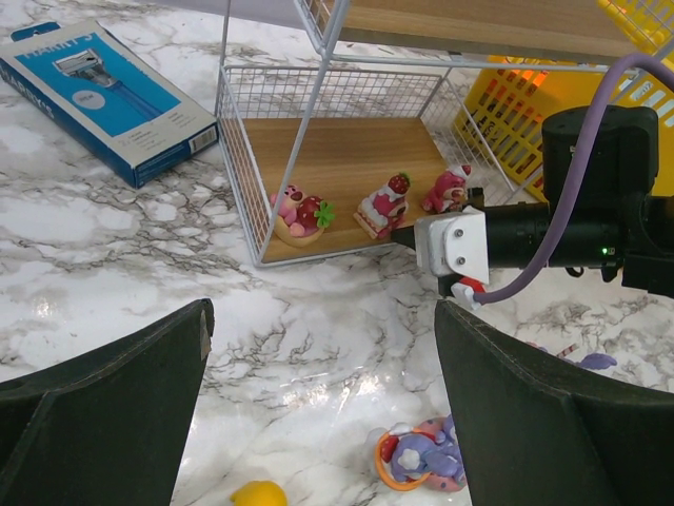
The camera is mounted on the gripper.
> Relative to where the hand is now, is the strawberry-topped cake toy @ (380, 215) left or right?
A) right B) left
A
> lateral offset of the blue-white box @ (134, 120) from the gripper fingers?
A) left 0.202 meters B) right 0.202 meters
A
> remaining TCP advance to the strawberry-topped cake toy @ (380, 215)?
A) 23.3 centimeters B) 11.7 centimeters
A
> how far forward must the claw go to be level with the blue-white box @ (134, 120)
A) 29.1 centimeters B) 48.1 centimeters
A
